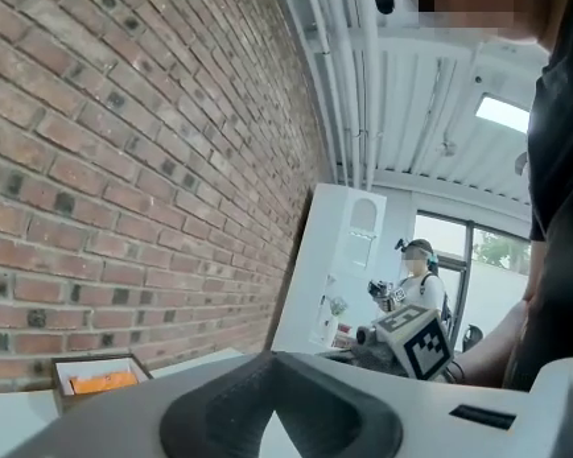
Which one is more distant from the lens: pixel 206,102 or pixel 345,115? Reply in plain English.
In terms of distance to the camera, between pixel 206,102 and pixel 345,115 the larger belongs to pixel 345,115.

Let me check the distance from pixel 297,337 to pixel 252,111. In cm, please. Reply in plain English.
As the crow flies, pixel 297,337 to pixel 252,111 is 135.2 centimeters.

I need to know which is nearer the camera, pixel 308,232 or pixel 252,111. Reply in plain English.
Between pixel 252,111 and pixel 308,232, the nearer to the camera turns out to be pixel 252,111.

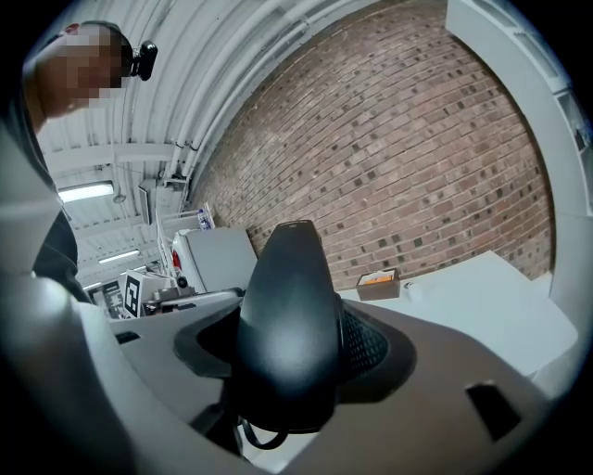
Which one is more distant from the lens: pixel 335,286 or pixel 328,112? Reply in plain English.
In terms of distance to the camera, between pixel 335,286 and pixel 328,112 the larger belongs to pixel 335,286.

Let me check the distance from pixel 234,282 to pixel 335,286. In cm, please. Reply in plain English.
As the crow flies, pixel 234,282 to pixel 335,286 is 72.6 centimeters.

I need to know which is nearer the camera, pixel 334,267 or pixel 235,245. Reply in plain English.
Between pixel 235,245 and pixel 334,267, the nearer to the camera turns out to be pixel 334,267.

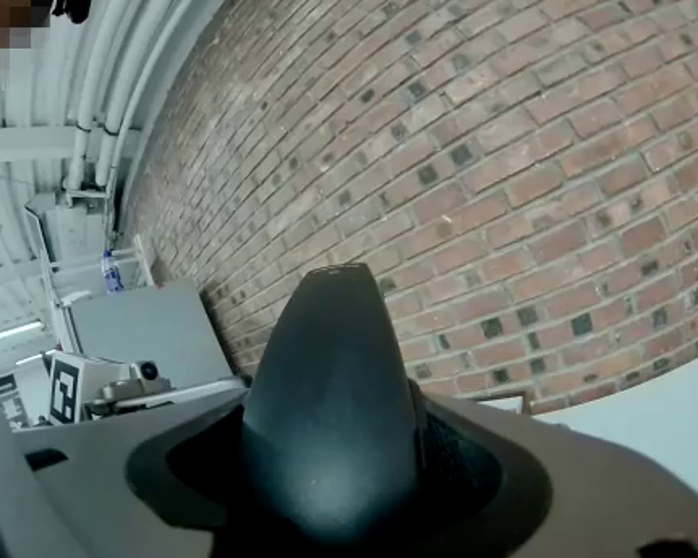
Which one is more distant from the lens: pixel 426,211 or pixel 332,249? Reply in plain English.
In terms of distance to the camera, between pixel 426,211 and pixel 332,249 the larger belongs to pixel 332,249.

Let me check the distance from pixel 332,249 to pixel 297,133. In cm, please. Reply in plain English.
As the crow flies, pixel 332,249 to pixel 297,133 is 34.8 centimeters.

